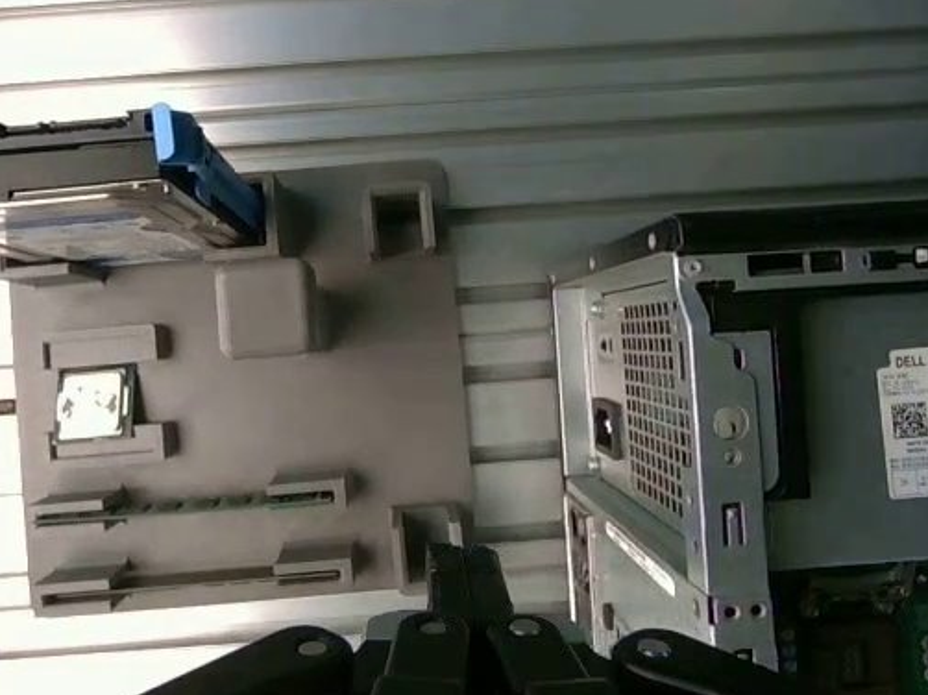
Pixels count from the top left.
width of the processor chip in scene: 35 mm.
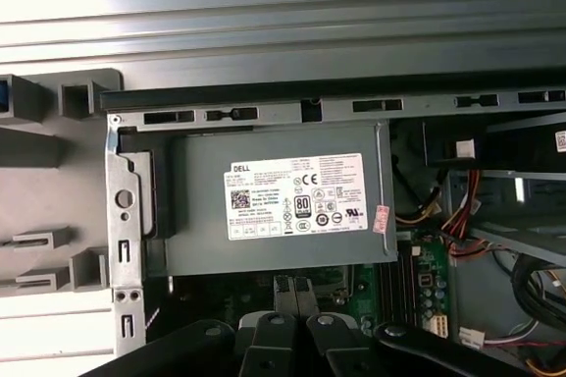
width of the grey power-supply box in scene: 77 mm.
